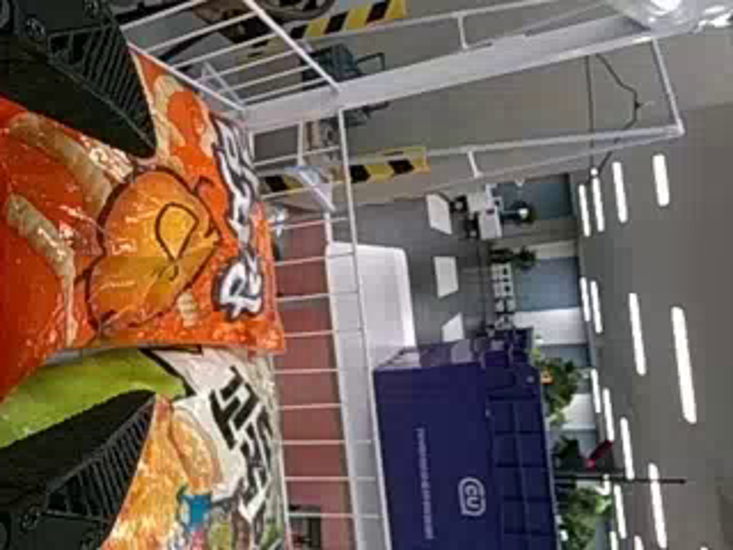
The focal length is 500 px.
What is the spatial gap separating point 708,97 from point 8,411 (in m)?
2.077

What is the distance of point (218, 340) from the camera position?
11.10 inches

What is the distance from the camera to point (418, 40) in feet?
6.465

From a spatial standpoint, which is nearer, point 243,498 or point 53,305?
point 53,305

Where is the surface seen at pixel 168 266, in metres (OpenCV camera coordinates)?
(-0.092, -0.004, 0.226)

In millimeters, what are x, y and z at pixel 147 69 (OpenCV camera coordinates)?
(-101, -94, 222)

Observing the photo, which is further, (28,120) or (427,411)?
(427,411)

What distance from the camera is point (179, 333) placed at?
0.249 m

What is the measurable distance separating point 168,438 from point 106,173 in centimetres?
12.3

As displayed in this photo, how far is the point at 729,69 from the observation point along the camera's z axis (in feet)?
5.453

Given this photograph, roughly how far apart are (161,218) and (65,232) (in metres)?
0.049

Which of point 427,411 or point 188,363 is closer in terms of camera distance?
point 188,363

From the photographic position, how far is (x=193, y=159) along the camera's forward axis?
238mm

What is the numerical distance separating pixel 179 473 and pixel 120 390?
0.158 feet

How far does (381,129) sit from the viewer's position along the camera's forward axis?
6.726 ft

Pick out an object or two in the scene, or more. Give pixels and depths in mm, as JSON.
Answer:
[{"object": "orange bag", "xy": [127, 230], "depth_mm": 196}]

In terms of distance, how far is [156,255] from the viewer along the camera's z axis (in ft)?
0.710

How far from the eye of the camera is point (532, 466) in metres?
0.928
